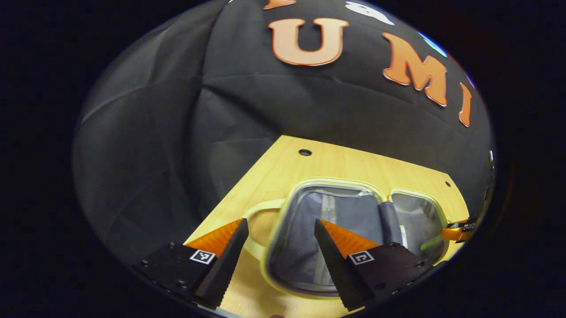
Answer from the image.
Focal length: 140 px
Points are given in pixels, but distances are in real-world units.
Operator: How far apart, point to point, are pixel column 242, row 210 and pixel column 234, row 235?
Robot: approximately 20.5 cm
Operator: So how far away from us is pixel column 302, row 152 in this picture?
Robot: approximately 58.1 cm
Operator: distance from camera to pixel column 234, row 235?
Robot: approximately 10.2 cm
Operator: At what distance from the camera does pixel column 313, row 248 appear?
Robot: approximately 19.6 cm
